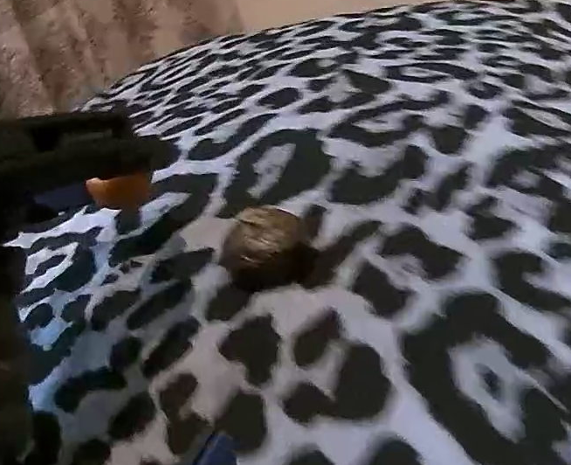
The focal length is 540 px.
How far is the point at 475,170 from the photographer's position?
10.10 inches

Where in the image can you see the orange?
(115, 189)

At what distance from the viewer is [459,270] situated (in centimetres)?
20.8

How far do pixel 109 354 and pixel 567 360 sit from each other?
0.645ft

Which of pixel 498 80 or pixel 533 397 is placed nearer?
pixel 533 397

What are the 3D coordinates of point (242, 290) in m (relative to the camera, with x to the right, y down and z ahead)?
(-0.020, 0.026, 0.244)

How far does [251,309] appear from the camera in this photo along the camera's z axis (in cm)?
23.3

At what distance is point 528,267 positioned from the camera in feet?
0.646

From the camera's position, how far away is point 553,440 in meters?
0.139

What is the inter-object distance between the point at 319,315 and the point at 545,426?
101 millimetres

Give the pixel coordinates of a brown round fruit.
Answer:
[263,246]

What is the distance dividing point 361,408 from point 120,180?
173mm

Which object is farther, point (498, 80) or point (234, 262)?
point (498, 80)

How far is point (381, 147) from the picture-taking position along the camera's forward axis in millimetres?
295

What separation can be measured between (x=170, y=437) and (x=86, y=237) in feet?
0.587

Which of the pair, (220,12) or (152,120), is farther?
(220,12)

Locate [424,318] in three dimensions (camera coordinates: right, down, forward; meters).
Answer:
(0.052, 0.032, 0.195)

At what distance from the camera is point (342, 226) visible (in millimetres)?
256

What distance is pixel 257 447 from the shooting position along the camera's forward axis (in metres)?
0.176
